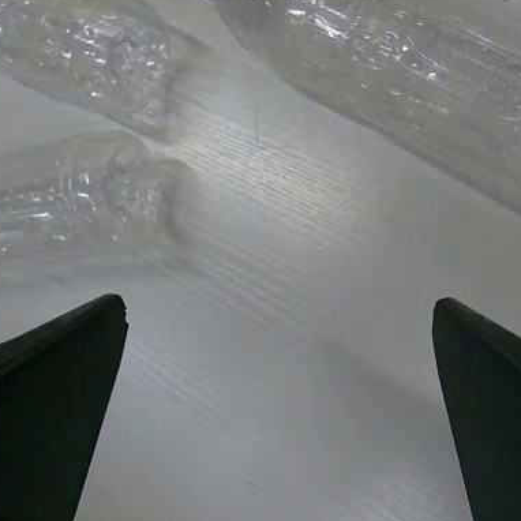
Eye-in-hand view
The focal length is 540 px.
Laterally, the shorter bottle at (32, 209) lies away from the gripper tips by 125 mm left.
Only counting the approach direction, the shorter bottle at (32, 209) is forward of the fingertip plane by 98 mm.
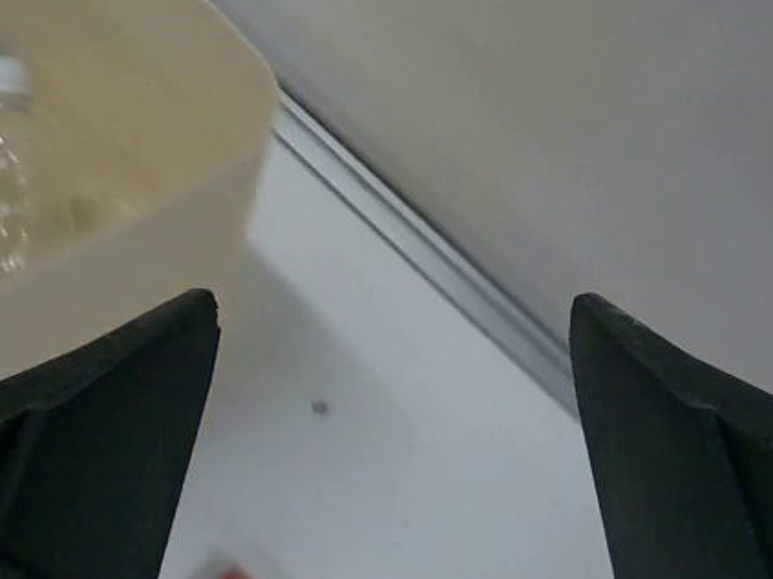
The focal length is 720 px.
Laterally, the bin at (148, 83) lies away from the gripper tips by 161 mm left.
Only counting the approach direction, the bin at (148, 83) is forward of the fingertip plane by 261 mm.
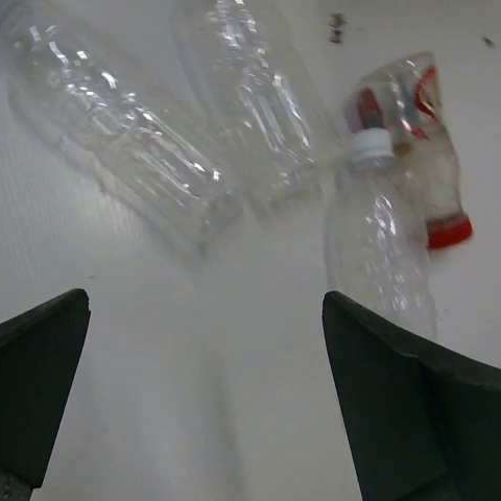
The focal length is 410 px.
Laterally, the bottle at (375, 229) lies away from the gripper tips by 119 mm right.
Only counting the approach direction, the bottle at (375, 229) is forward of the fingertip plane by 121 mm.
